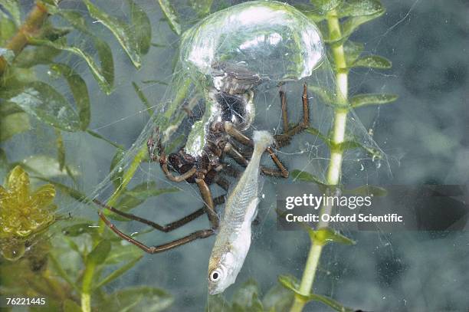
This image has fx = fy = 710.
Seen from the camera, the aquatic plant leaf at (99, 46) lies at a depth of 89 mm.
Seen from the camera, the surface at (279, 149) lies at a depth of 85 mm.
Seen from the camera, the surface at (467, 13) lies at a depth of 88 mm.
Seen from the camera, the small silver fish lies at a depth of 82 mm.
